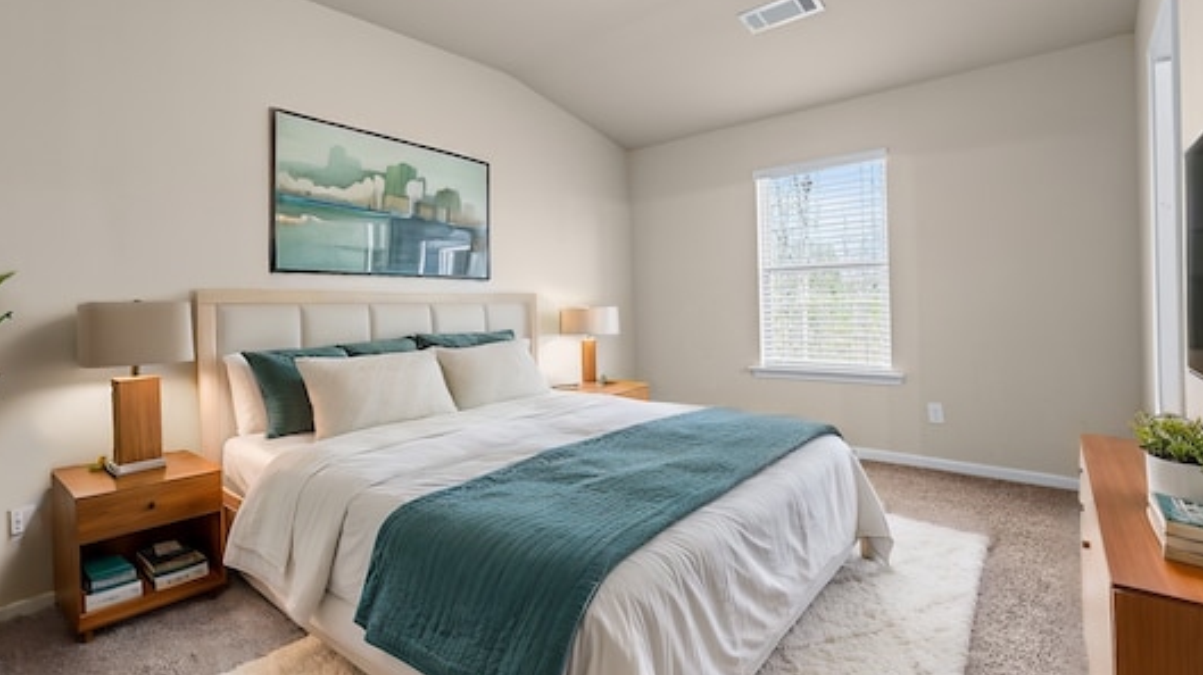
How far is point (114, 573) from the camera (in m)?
2.27
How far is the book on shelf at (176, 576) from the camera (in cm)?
237.9
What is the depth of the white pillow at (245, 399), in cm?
274.2
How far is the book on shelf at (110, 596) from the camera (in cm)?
222.9
